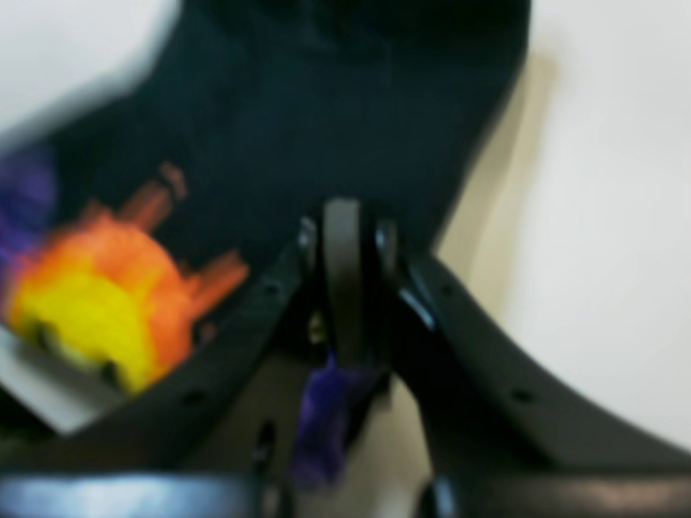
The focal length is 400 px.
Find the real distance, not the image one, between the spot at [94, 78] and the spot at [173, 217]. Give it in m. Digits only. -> 0.159
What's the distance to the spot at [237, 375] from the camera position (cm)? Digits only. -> 6.2
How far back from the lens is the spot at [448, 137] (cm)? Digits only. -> 18.3
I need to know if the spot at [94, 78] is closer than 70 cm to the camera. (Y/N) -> Y
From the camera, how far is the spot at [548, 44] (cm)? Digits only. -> 18.6
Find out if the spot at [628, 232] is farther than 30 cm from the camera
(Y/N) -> N
